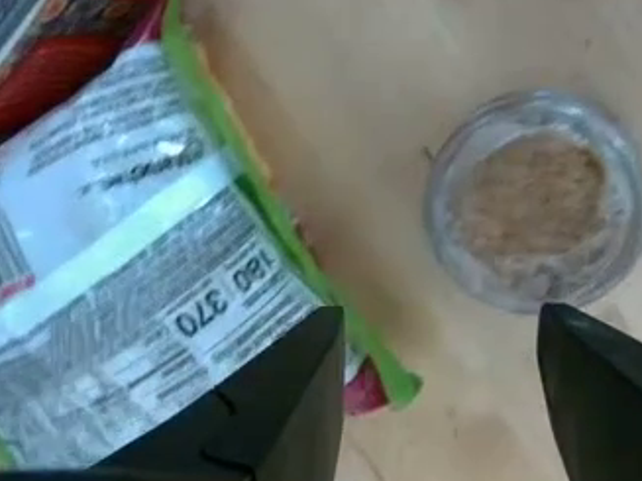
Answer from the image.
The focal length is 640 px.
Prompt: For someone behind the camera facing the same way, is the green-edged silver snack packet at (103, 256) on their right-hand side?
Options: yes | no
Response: no

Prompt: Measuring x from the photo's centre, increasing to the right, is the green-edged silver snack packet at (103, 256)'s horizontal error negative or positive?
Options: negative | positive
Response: negative

